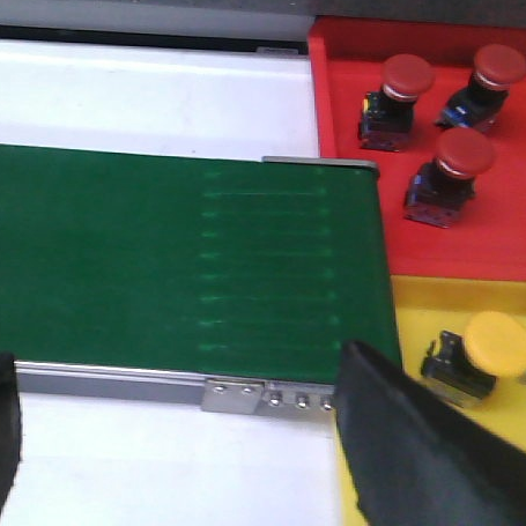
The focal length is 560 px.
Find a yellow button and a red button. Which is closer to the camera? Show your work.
Yellow button: at (498, 347), depth ≈ 31.1 cm
Red button: at (406, 72), depth ≈ 41.2 cm
Compare the depths: 31.1 < 41.2
Answer: yellow button
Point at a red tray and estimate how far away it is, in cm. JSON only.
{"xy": [498, 239], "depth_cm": 43.1}
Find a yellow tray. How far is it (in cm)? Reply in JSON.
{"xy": [432, 305], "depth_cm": 40.0}
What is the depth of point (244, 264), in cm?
34.8
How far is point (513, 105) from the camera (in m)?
0.50
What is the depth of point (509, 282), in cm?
38.2
